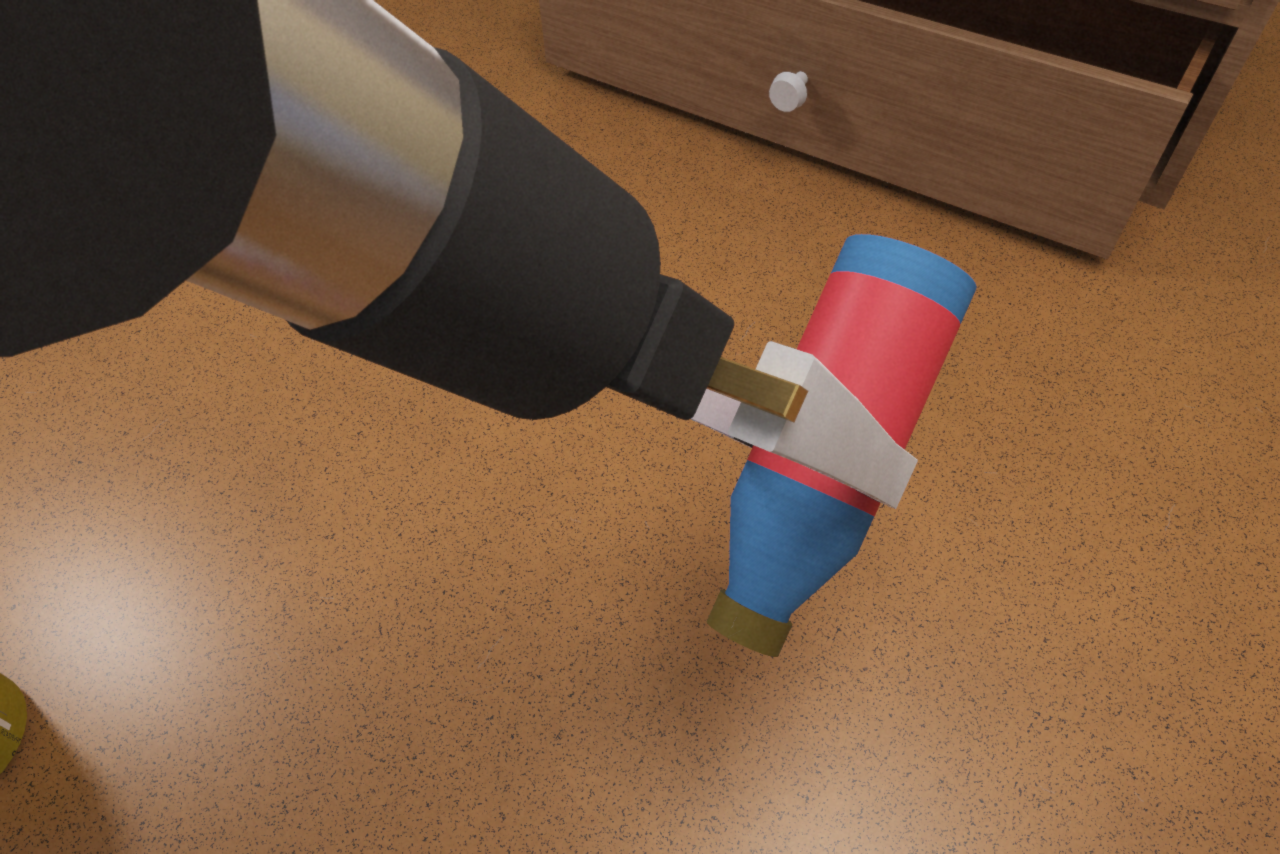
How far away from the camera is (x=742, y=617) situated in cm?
32.6

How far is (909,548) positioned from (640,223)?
36.0 centimetres

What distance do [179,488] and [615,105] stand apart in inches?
18.67

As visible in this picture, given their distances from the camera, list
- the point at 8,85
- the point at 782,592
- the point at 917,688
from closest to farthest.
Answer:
1. the point at 8,85
2. the point at 782,592
3. the point at 917,688

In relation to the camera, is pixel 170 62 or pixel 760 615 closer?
pixel 170 62

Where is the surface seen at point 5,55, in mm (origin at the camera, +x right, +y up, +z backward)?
(-66, 39, -93)

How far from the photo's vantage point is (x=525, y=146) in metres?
0.165

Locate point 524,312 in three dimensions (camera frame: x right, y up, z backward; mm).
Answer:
(-22, 22, -171)

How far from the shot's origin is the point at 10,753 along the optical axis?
1.426 ft

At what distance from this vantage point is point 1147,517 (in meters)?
0.511

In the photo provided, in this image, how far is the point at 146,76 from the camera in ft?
0.329

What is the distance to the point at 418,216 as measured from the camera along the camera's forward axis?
148mm

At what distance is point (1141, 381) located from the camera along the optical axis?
573mm

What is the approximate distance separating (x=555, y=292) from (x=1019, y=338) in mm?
506

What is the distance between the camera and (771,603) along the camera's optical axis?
0.326 m

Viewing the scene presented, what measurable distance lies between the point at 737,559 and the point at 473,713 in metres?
0.195

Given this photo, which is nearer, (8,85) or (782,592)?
(8,85)

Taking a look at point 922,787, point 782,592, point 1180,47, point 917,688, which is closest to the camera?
point 782,592

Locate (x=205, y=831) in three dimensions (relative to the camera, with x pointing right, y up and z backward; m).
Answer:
(-0.205, -0.191, -0.419)

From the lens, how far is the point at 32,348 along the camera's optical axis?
0.118 metres

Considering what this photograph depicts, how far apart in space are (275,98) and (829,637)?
0.409 metres
